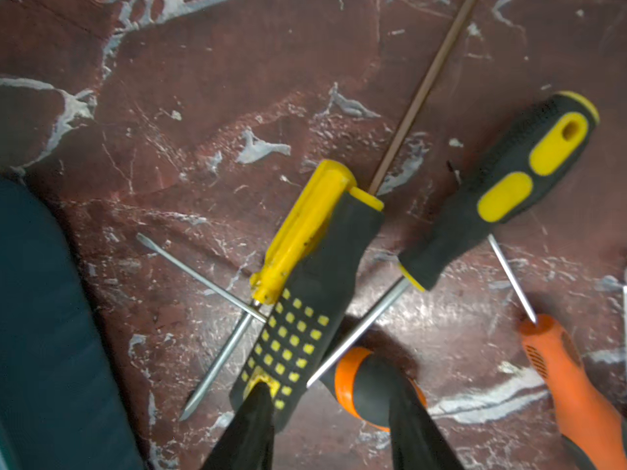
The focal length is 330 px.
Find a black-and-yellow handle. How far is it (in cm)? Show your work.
Position in the image: (532, 157)
Endpoints: (476, 170), (521, 211)
Apparent size = sqrt((521 - 476)^2 + (211 - 170)^2) = 61 px
Actual size: about 2.1 cm
Depth = focal length * actual size / apparent size = 330 * 2.1 / 61 = 11.4 cm
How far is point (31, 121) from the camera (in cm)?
16.3
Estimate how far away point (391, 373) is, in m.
0.140
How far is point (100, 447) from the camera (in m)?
0.164
